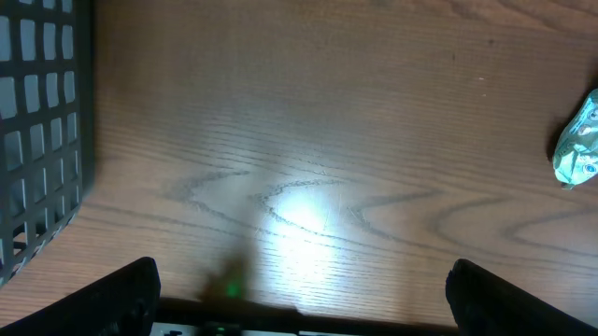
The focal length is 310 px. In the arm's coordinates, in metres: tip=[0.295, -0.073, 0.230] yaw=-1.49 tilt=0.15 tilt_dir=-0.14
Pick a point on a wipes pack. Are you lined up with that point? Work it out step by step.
Wipes pack: at (579, 140)
Spot straight below the gripper: (293, 130)
Offset right in the image ≈ 0.295 m
Offset up in the image ≈ -0.002 m
Image right, in the arm's axes = (cos(yaw), sin(yaw)) = (cos(-1.49), sin(-1.49)) = (0.081, -0.997)
Image up, in the arm's axes = (-sin(yaw), cos(yaw)) = (0.997, 0.081)
Move = offset right × image right + offset up × image up = 0.295 × (0.081, -0.997) + (-0.002) × (0.997, 0.081) = (0.022, -0.294) m
Target = tip + move = (0.295, -0.073) + (0.022, -0.294) = (0.317, -0.367) m
Length of the move = √(0.022² + (-0.294)²) = 0.295 m
Lined up (within 0.02 m)? 0.295 ≥ 0.02, so no
